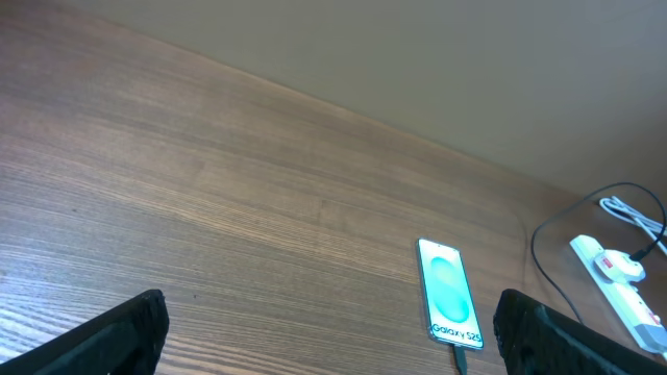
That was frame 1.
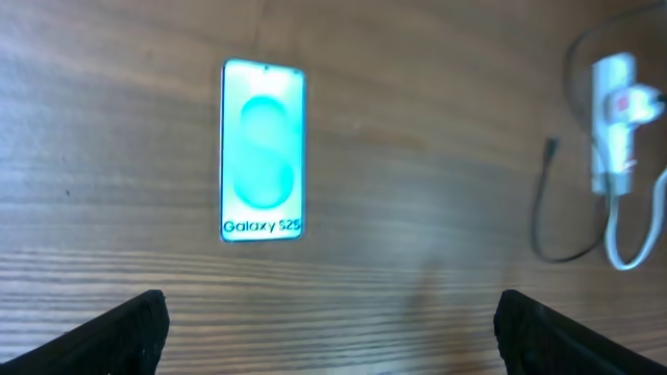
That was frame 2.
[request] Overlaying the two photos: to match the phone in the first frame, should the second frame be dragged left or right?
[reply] right
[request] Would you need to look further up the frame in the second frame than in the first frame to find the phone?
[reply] yes
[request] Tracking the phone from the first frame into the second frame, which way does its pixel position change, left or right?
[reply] left
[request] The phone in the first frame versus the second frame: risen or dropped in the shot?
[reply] dropped
